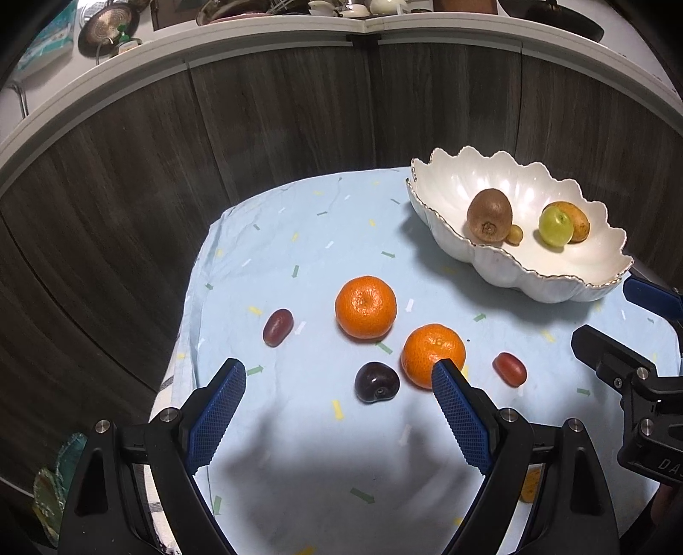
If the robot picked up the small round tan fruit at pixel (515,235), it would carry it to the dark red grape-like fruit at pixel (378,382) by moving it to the left in the frame.
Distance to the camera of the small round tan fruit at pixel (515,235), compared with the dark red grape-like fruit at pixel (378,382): farther.
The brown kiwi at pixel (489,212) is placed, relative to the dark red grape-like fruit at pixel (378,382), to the right in this shot.
